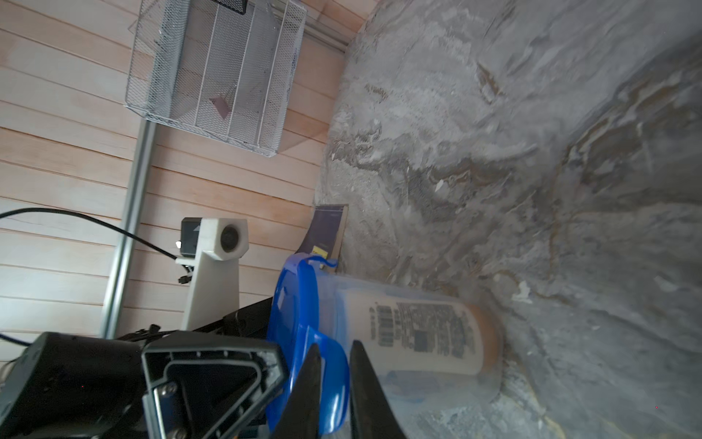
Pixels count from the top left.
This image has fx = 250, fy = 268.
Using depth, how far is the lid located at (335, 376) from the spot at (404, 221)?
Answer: 21.8 cm.
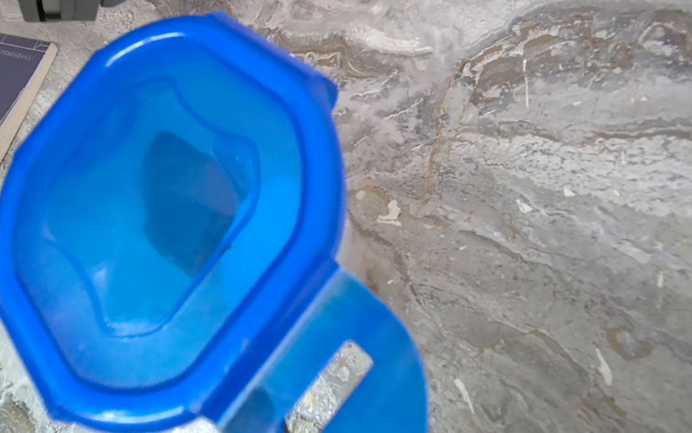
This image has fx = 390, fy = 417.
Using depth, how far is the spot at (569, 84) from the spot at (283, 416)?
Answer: 22.1 cm.
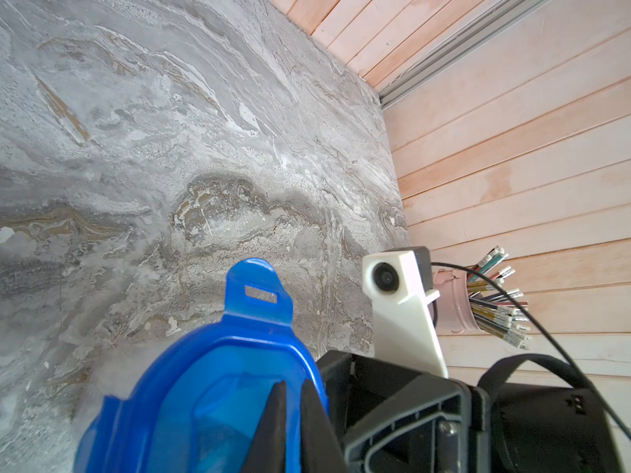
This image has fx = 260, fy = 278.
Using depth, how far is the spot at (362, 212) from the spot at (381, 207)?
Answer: 7.4 cm.
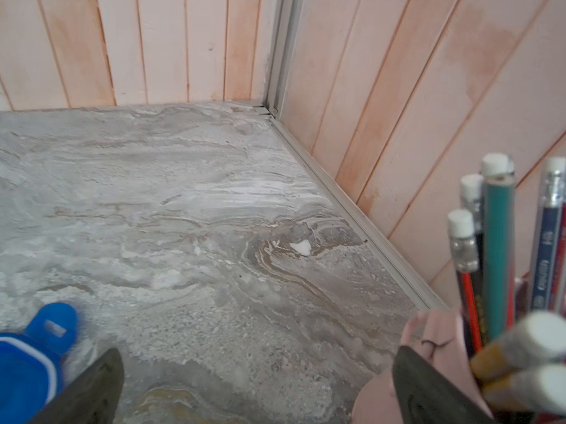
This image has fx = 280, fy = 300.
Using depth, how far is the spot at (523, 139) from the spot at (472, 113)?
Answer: 4.4 cm.
